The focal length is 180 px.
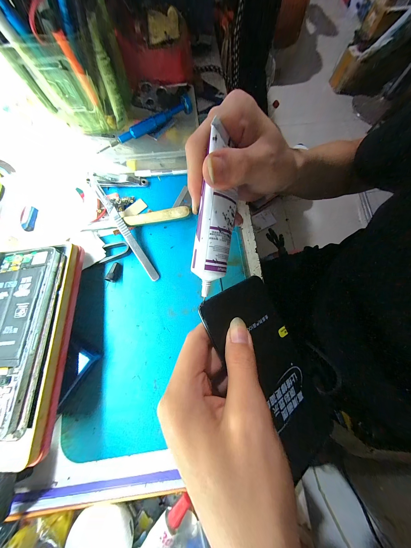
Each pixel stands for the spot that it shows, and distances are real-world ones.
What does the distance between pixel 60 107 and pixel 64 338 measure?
22.7cm

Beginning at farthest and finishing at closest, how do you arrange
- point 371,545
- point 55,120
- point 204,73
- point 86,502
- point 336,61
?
1. point 336,61
2. point 371,545
3. point 204,73
4. point 55,120
5. point 86,502

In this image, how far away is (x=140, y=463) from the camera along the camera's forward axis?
0.168m

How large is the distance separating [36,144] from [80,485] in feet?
1.117

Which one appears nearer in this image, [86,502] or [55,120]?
[86,502]

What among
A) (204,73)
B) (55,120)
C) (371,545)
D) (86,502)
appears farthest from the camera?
(371,545)

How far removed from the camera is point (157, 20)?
8.46 inches

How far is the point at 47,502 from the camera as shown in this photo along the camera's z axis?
0.145 m

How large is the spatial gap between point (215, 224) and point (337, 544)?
2.734 ft

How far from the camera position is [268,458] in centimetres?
8.9

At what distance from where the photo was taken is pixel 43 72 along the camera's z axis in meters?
0.152

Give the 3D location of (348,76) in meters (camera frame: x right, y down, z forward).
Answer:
(1.089, -1.506, 1.370)

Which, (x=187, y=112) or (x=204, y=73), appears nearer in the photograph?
(x=187, y=112)

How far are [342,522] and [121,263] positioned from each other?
0.886 metres

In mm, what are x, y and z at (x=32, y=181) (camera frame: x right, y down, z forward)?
(-198, -106, 206)

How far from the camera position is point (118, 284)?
19.7cm

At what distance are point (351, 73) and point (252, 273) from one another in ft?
7.147

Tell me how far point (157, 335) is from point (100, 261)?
102 mm

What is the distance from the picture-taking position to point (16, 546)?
0.139 m

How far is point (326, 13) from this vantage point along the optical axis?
1545 millimetres

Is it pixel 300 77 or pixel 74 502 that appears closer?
pixel 74 502

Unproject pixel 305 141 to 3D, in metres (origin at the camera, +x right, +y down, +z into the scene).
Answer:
(0.831, -1.104, 1.489)

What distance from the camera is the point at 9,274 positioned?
181 millimetres
